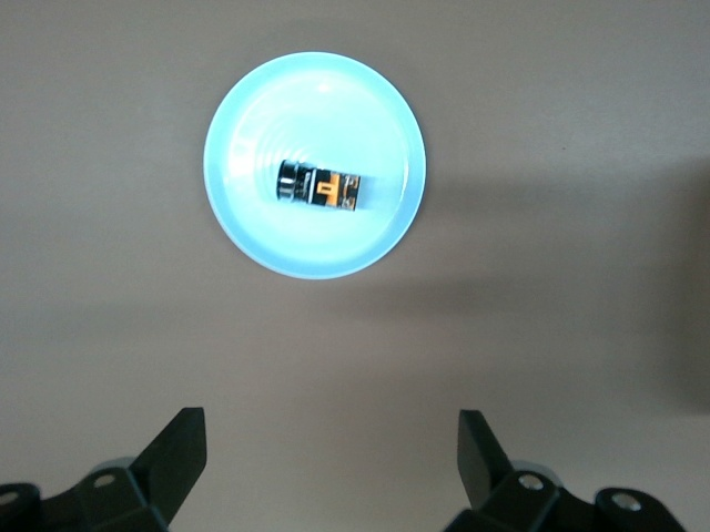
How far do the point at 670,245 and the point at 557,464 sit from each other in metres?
0.24

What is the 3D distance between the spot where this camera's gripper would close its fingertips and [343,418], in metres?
0.28

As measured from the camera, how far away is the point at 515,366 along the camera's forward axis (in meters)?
0.42

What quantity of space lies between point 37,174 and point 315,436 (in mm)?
351

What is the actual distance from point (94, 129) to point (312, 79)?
19.3 centimetres

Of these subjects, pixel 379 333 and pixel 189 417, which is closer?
pixel 189 417

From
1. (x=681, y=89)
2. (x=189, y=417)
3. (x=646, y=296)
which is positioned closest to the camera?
(x=189, y=417)

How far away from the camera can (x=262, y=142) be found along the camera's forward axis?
14.45 inches

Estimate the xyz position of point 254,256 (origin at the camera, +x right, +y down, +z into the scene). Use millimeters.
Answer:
(-90, -12, 373)

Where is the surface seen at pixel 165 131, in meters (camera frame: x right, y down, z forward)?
(-0.166, -0.121, 0.369)

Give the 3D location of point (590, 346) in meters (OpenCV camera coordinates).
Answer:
(0.226, 0.074, 0.416)

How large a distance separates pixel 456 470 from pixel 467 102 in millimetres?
359

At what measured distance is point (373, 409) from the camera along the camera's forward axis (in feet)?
1.40

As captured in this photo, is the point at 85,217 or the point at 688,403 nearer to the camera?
the point at 85,217

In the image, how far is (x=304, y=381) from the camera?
41.8 cm

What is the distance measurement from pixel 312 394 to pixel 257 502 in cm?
13.7

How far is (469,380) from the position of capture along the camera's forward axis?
1.380 feet

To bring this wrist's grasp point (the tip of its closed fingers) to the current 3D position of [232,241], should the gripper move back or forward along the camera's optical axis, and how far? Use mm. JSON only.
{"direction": "forward", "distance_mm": 205}

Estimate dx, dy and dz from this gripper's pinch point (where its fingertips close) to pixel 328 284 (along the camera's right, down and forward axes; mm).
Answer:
(-17, -50, 235)

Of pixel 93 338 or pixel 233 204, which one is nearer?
pixel 233 204

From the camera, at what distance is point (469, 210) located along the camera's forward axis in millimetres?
387

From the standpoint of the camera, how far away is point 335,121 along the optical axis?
1.198 feet

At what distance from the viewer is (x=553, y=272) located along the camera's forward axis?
40.0 cm

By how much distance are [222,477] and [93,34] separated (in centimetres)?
42.4

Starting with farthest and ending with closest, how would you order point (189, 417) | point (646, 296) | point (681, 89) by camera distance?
point (646, 296)
point (681, 89)
point (189, 417)

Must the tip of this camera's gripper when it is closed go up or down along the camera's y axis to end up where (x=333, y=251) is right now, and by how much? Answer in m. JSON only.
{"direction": "up", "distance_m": 0.080}

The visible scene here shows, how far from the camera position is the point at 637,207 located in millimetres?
389
